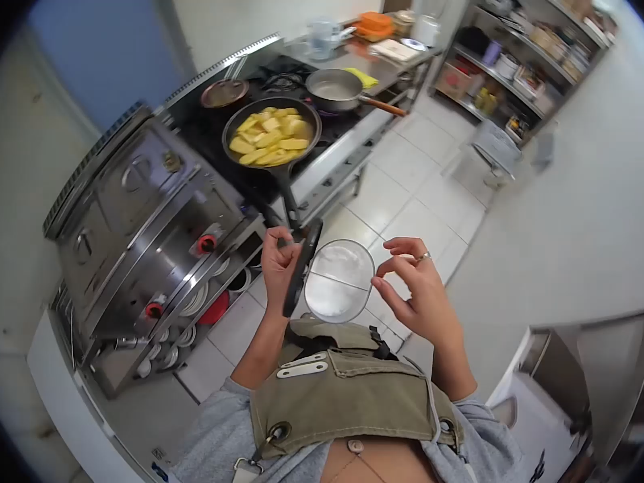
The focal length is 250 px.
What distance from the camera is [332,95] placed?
73.6 cm

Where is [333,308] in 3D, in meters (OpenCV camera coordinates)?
(0.017, 0.104, 0.373)

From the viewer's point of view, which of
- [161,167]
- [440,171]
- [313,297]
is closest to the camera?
[313,297]

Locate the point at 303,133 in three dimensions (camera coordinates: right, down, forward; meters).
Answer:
(-0.059, -0.325, 0.695)

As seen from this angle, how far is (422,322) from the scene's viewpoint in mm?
255

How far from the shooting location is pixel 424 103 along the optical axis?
1854mm

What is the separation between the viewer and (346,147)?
2.684ft

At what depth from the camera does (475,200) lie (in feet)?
5.33

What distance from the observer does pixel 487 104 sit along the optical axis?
160.2cm

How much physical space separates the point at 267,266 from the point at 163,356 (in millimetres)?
1031

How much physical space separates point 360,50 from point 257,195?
117.8cm

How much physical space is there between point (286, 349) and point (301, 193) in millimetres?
464

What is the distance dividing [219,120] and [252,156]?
0.33 metres

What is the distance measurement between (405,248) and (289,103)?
2.127 ft

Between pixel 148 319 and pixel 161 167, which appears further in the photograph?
pixel 148 319

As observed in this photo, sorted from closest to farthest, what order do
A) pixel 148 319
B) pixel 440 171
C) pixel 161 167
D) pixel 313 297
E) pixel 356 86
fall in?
pixel 313 297
pixel 161 167
pixel 148 319
pixel 356 86
pixel 440 171

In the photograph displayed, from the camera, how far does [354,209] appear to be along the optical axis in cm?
157.1

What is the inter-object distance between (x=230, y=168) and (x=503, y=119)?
250.8 cm

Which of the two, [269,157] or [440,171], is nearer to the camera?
[269,157]

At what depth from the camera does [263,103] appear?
2.313ft

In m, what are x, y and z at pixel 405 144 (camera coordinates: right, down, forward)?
(0.643, -0.753, 1.732)

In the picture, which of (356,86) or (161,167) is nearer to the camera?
(161,167)

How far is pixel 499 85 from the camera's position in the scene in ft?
4.57
